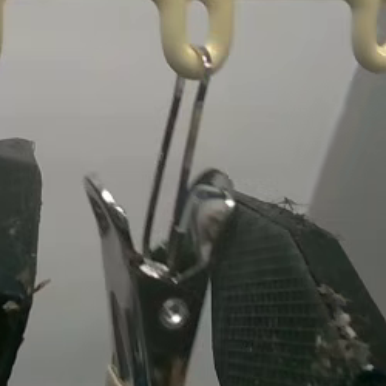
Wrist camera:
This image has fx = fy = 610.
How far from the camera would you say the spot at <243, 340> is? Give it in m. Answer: Somewhere near 0.085 m.
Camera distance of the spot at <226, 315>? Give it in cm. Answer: 9.2 cm or so.
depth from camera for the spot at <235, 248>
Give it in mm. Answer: 93 mm from the camera.
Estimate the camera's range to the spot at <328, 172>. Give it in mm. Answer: Its depth is about 1020 mm.
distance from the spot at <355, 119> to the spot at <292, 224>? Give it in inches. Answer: 37.6 in or so.
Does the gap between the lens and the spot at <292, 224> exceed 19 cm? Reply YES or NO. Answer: NO
